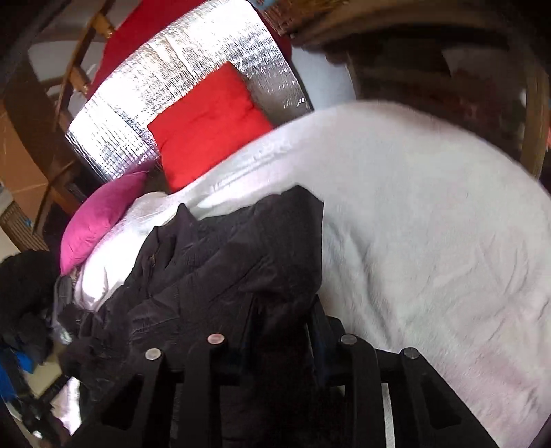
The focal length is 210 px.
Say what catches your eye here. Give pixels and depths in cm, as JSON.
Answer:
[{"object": "jacket", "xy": [220, 262], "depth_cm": 19.1}, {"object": "pink pillow", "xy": [103, 221], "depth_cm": 44.9}, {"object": "white sheet", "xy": [430, 224], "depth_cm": 16.4}]

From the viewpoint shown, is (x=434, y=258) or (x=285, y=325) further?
(x=434, y=258)

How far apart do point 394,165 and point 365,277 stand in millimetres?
165

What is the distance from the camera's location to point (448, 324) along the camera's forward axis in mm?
110

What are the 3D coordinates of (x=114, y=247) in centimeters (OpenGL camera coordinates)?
(-48.3, -1.7, -48.3)

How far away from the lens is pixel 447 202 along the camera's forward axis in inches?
6.55

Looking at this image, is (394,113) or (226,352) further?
(394,113)

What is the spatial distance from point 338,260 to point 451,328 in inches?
4.64

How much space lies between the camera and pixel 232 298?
170mm

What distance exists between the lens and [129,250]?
470mm

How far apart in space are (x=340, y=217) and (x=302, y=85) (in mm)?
831

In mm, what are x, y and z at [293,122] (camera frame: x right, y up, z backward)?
(41, 332, -518)

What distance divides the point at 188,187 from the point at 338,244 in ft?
1.596

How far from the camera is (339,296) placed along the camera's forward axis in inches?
6.61

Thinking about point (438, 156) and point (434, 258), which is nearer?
point (434, 258)

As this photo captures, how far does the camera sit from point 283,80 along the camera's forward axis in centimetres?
68.2

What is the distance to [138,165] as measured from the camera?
0.786 m

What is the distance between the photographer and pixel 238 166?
0.453m
